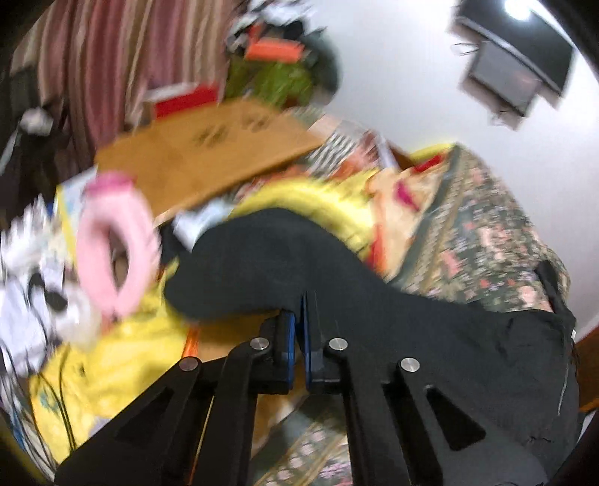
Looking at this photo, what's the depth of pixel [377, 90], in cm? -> 110.4cm
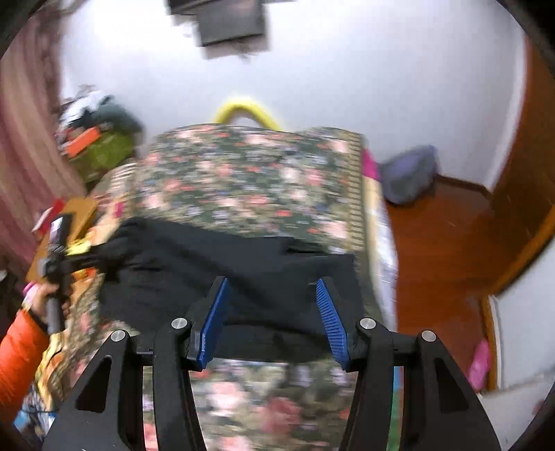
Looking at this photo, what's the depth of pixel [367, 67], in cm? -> 86.6cm
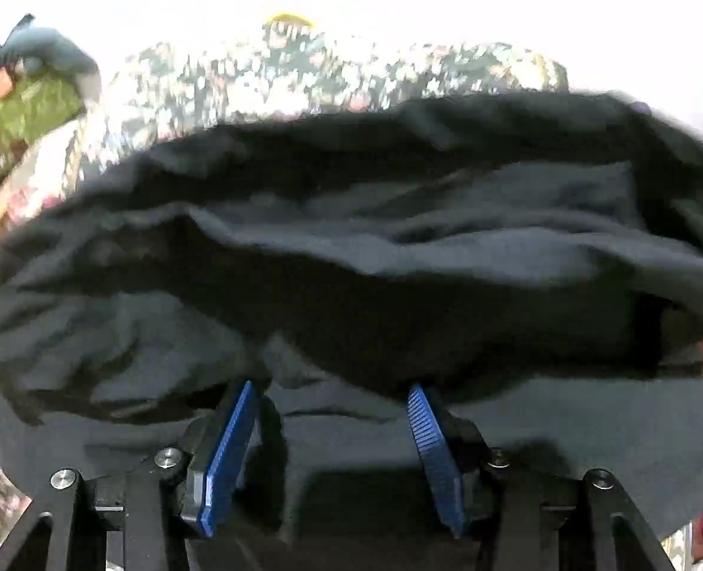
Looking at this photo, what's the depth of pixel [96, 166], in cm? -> 37.2cm
